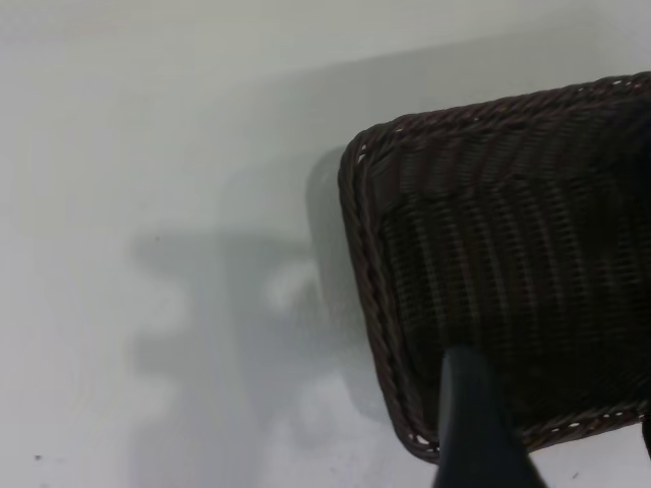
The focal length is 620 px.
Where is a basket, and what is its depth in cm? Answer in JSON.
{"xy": [488, 255], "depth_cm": 44.2}
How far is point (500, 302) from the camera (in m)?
0.441
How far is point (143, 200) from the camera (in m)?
0.440
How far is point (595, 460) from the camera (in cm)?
46.5
